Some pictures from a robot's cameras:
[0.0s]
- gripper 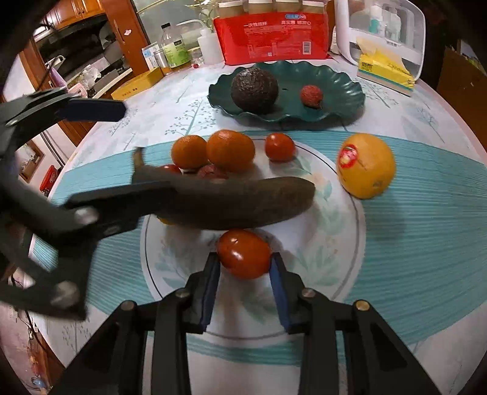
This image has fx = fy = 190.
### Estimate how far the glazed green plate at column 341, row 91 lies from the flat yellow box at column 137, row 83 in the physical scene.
587 mm

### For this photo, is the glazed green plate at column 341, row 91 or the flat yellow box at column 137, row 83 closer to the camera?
the glazed green plate

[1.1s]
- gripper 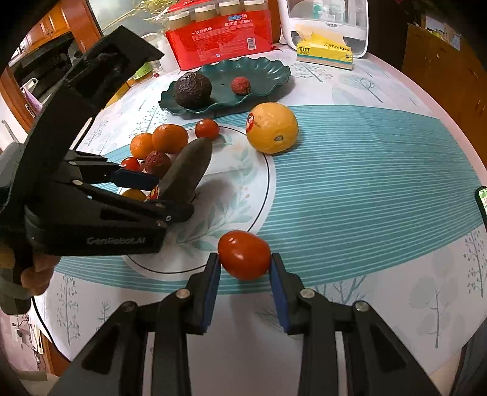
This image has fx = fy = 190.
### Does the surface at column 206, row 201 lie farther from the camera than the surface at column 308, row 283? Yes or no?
yes

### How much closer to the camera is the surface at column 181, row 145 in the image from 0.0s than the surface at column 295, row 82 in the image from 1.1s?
105 mm

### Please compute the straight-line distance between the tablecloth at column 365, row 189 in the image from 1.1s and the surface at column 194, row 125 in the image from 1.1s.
239 mm

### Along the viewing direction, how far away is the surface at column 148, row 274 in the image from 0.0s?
142 mm

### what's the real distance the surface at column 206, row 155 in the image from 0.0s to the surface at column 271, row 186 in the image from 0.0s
74 mm

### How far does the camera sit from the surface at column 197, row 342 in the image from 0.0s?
108 mm

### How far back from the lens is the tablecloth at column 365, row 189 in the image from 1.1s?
154 mm

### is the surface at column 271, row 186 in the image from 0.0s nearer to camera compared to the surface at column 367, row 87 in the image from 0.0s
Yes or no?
yes

